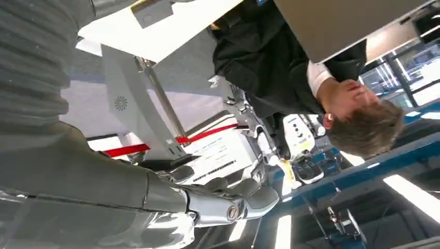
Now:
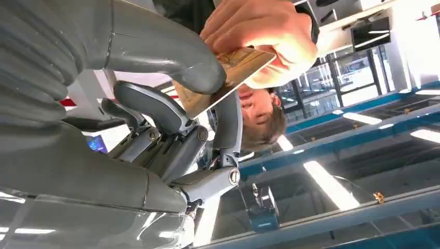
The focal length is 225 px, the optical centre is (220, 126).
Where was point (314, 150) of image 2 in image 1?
[393, 162]
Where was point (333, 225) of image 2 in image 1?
out of view
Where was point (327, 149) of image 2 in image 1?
[410, 159]
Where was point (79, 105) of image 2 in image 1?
[153, 148]
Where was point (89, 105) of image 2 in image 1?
[161, 147]
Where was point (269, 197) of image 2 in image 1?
[350, 222]
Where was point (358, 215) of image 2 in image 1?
out of view
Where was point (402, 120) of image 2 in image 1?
out of view
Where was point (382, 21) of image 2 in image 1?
out of view
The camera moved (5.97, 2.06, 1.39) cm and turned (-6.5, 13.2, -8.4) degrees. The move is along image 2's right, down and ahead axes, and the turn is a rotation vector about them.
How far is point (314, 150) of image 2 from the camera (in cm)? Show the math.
Same point in image 1: (393, 162)
Lens distortion: small
With the camera's turn undone = (393, 162) rotated by (6.5, -13.2, 8.4) degrees = (316, 151)
Parallax in x = 316 - 314 = 2 px, too small to triangulate
Depth ≈ 408.3 cm
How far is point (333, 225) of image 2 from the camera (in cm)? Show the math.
Same point in image 1: out of view, so can't triangulate
Depth ≈ 221.1 cm
